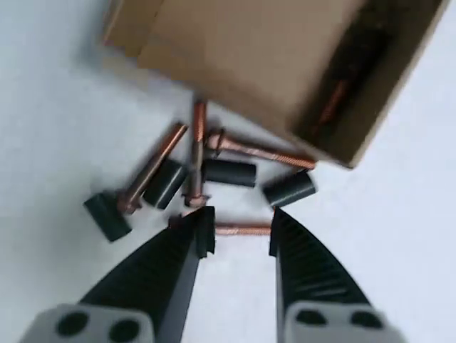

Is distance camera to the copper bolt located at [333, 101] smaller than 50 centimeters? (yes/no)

yes

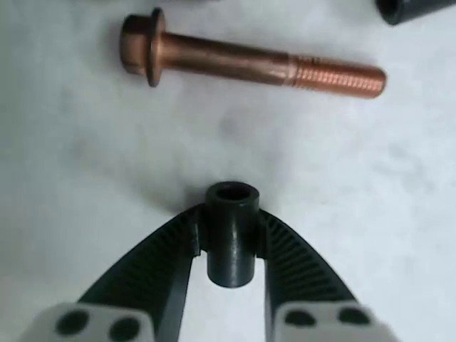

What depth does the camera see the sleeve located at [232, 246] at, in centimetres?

12.8 centimeters

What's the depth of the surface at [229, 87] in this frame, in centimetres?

13.0 centimeters

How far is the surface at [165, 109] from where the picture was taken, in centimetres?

13.3 centimeters

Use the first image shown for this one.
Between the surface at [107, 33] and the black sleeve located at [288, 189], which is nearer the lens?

the surface at [107, 33]

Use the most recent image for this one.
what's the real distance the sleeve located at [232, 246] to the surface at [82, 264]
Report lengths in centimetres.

9.0 centimeters

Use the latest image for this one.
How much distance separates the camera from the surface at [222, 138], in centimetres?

13.9 centimeters

